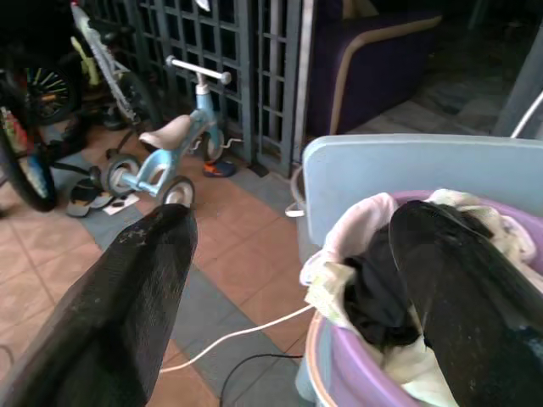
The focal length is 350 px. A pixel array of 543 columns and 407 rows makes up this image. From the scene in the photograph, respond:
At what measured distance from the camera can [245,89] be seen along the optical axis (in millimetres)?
1308

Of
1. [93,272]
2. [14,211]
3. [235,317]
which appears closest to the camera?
[93,272]

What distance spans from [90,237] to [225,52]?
2.758 feet

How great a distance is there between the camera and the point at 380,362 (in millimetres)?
300

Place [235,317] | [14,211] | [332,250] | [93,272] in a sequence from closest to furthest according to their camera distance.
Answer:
[93,272], [332,250], [235,317], [14,211]

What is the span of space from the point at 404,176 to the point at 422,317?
1.439 ft

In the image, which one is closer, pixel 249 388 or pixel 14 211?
pixel 249 388

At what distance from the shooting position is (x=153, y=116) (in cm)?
136.0

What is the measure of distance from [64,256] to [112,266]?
1237 millimetres

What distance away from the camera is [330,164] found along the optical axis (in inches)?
19.18

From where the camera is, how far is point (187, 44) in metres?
1.449

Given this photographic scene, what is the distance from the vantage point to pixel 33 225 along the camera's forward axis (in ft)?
3.983

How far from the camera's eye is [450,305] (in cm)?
7.2

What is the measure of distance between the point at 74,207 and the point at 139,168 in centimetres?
26.6

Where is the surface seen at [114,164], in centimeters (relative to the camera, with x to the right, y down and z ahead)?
(-57.6, -13.5, 125.4)

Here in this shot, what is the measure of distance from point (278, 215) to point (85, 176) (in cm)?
80.2

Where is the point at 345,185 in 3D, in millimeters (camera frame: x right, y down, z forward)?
(103, -24, 499)

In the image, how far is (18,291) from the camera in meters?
1.020

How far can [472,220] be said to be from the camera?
0.422 metres

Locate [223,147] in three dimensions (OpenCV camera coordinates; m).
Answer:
(-0.217, -0.233, 1.494)

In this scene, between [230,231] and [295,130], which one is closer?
[230,231]

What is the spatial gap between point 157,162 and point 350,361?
1130 mm
